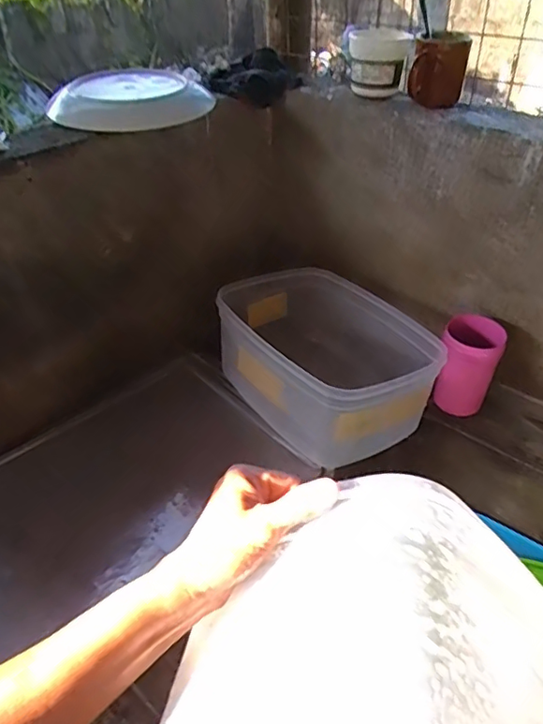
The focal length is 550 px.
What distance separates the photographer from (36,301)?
75.5 cm

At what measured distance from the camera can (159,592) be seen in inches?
12.62

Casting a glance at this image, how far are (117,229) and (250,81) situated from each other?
1.097 ft

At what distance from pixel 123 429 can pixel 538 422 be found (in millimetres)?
634

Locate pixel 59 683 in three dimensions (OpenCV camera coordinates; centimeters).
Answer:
(-11.7, 17.8, 30.4)

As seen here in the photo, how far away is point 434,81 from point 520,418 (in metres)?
0.51

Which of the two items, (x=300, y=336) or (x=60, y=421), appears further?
(x=300, y=336)

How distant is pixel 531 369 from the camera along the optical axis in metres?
0.86

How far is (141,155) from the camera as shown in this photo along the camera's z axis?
0.78m

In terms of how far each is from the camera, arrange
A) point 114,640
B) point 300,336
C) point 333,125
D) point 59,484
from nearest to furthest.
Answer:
point 114,640 < point 59,484 < point 333,125 < point 300,336

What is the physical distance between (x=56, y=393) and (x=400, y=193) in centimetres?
59.5

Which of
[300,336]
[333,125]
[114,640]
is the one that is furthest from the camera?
[300,336]

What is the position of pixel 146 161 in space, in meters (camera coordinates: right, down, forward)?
(-0.176, -0.282, 0.788)

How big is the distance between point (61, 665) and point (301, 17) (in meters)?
1.03

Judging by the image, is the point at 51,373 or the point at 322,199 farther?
the point at 322,199

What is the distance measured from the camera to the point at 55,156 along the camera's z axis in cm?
67.4

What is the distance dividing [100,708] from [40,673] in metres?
0.04

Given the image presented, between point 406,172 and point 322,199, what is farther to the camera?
point 322,199

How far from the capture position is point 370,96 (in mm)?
857

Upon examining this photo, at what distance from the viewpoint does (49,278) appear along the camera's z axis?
29.91 inches

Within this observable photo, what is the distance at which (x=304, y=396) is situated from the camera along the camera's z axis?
723 mm

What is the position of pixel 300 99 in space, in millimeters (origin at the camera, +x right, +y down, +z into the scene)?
(47, -412, 873)

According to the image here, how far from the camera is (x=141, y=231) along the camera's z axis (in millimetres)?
838
